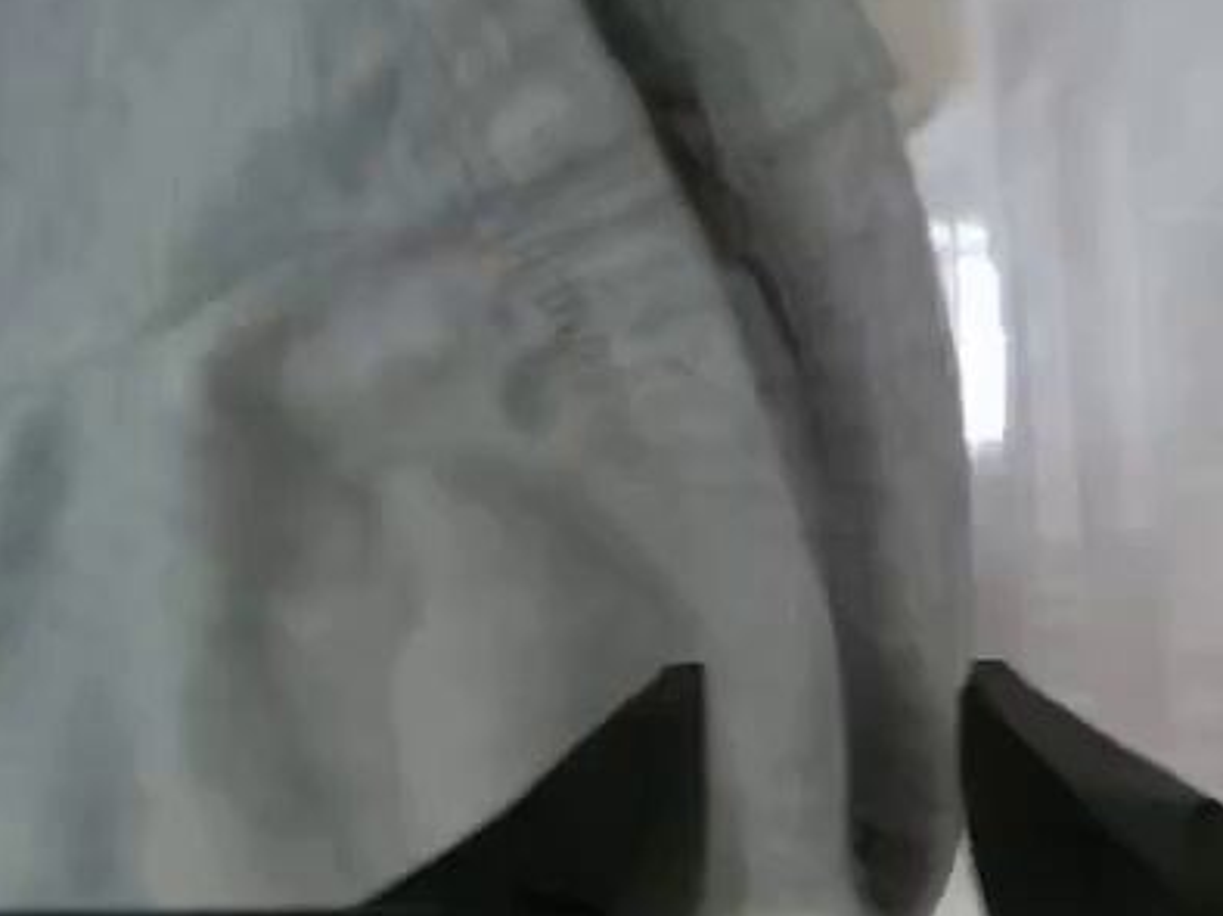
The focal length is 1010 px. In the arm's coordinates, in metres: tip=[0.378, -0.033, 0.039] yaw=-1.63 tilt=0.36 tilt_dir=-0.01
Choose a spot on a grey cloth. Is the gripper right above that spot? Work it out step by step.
Grey cloth: at (346, 395)
Going straight down, the gripper lands at: (815, 677)
Error right in the image ≈ -0.065 m
Error up in the image ≈ 0.039 m
Image right, in the arm's axes = (cos(yaw), sin(yaw)) = (cos(-1.63), sin(-1.63)) = (-0.059, -0.998)
Image up, in the arm's axes = (-sin(yaw), cos(yaw)) = (0.998, -0.059)
Move = error right * image right + error up * image up = -0.065 * (-0.059, -0.998) + 0.039 * (0.998, -0.059) = (0.043, 0.063) m
Goal = tip + move = (0.378, -0.033) + (0.043, 0.063) = (0.421, 0.030) m
Distance to move = sqrt(0.043^2 + 0.063^2) = 0.076 m
Lined up (within 0.02 m)? 0.076 >= 0.02, so no
